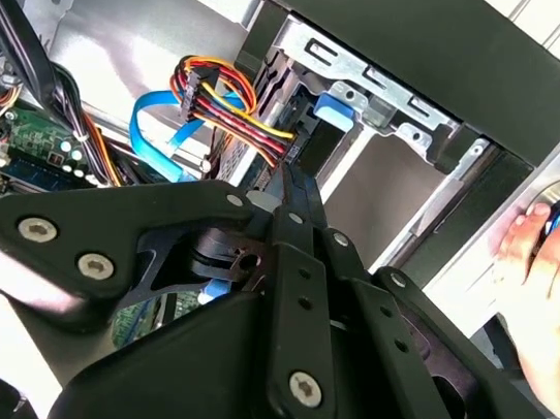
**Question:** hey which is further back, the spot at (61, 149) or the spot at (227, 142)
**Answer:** spot at (61, 149)

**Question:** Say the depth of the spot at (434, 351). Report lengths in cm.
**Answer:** 11

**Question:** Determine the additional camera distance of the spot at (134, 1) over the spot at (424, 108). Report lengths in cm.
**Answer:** 12

